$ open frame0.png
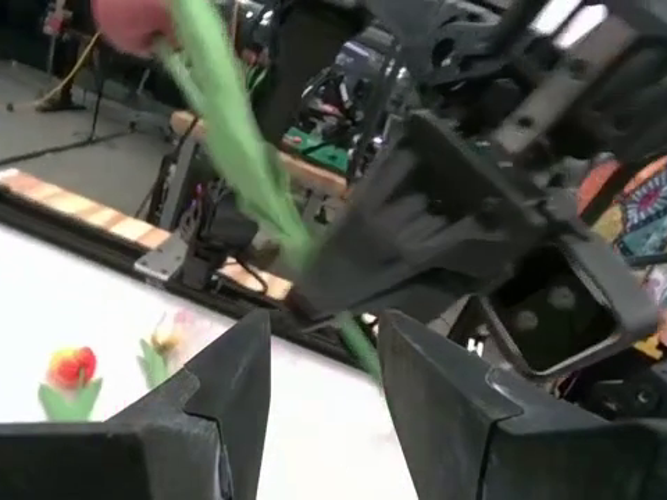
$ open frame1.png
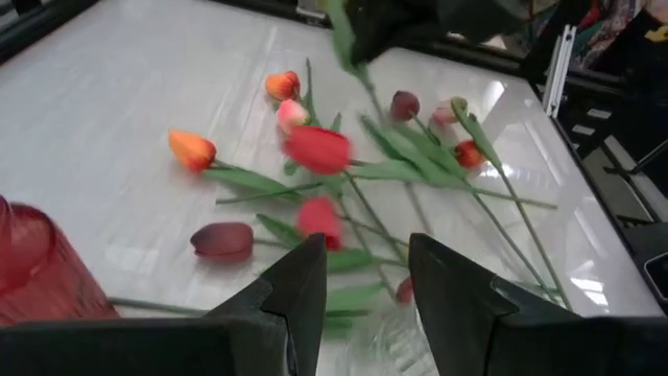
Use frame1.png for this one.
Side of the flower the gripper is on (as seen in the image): right
